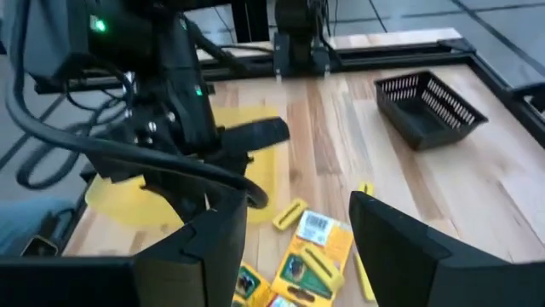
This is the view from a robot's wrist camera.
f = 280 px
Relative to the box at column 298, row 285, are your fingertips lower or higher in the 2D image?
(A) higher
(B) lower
A

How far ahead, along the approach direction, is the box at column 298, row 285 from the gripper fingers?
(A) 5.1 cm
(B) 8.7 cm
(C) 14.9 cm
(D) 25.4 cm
C

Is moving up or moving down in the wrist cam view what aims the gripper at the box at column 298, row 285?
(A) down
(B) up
A

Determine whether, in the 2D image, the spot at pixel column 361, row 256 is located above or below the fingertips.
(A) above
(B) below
B

